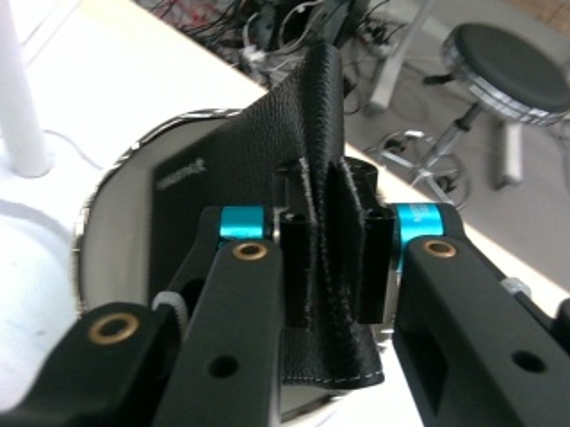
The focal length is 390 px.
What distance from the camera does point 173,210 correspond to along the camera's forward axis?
0.544 ft

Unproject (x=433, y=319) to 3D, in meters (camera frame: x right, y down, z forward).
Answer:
(0.024, 0.017, 0.063)

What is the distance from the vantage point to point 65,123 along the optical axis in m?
0.262

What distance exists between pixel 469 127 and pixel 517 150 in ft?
2.298

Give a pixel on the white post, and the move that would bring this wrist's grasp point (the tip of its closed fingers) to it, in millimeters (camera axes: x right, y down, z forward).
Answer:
[4, 91], offset (-139, -62, 65)

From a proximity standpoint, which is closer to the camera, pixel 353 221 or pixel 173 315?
pixel 173 315

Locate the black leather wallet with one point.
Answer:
[269, 169]

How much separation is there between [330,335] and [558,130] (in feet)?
7.501

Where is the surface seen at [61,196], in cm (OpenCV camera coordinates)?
(-12.6, -1.0, 21.9)

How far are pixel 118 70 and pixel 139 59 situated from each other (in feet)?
0.075

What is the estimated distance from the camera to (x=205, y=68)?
1.199 feet

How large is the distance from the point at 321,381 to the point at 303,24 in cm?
157.8

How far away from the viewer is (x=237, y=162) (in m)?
0.138

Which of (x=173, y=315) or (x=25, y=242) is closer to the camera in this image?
(x=173, y=315)

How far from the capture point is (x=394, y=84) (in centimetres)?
153.1

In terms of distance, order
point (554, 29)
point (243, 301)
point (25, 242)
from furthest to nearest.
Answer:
point (554, 29)
point (25, 242)
point (243, 301)

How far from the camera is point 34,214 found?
21.4 cm

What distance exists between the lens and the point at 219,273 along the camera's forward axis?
0.069 meters

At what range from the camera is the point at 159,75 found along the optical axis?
1.034 ft
